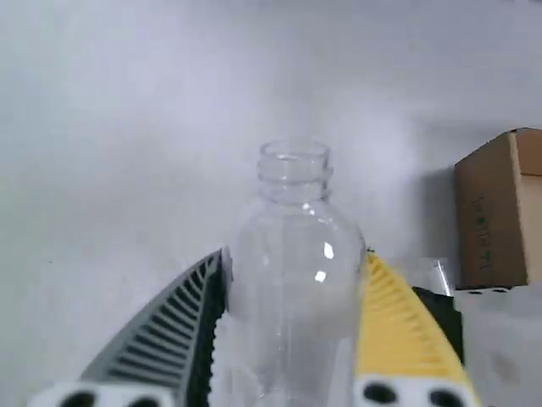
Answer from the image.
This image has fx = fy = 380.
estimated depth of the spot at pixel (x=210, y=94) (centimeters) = 25.9
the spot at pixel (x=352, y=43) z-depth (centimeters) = 29.6
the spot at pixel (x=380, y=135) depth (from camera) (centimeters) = 27.3
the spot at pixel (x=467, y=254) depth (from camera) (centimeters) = 24.9
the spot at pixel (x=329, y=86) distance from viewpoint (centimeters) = 28.2
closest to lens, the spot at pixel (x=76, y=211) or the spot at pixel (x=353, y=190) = spot at pixel (x=76, y=211)
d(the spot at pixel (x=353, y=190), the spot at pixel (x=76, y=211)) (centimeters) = 17.1
